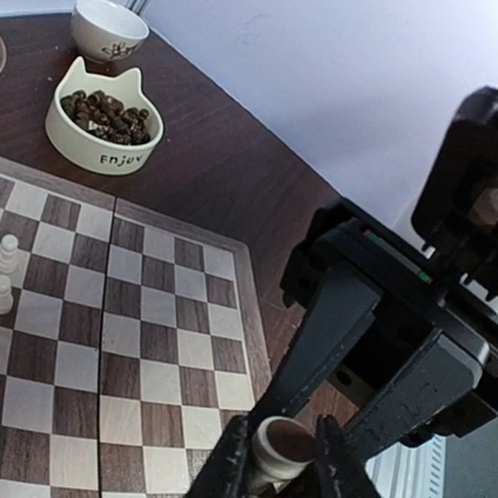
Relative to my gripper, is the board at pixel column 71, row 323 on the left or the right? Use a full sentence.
To center on the board at pixel column 71, row 323, the arm must translate left.

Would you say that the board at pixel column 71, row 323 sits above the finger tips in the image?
Yes.

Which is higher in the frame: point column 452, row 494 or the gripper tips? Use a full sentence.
The gripper tips are higher in the frame.

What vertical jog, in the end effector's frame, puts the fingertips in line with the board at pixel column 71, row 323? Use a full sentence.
In the gripper frame, the vertical correction needed to align with the board at pixel column 71, row 323 is 6.6 cm down.

